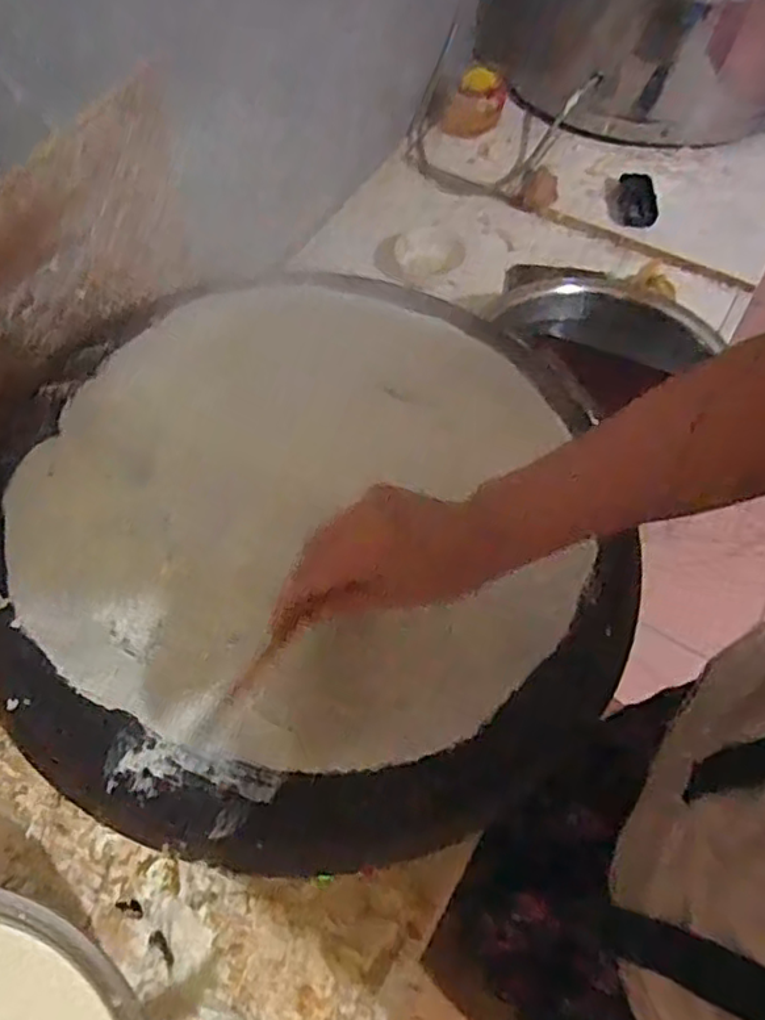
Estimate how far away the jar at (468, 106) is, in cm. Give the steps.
Opposite edges: (487, 67), (457, 138)
Real size ≈ 13.1 cm
Size in the image = √((487 - 457)² + (138 - 67)²) = 77 px
Focal length ≈ 740 px
Depth = focal length × real size / size in the image = 740 × 13.1 / 77 = 125.9 cm
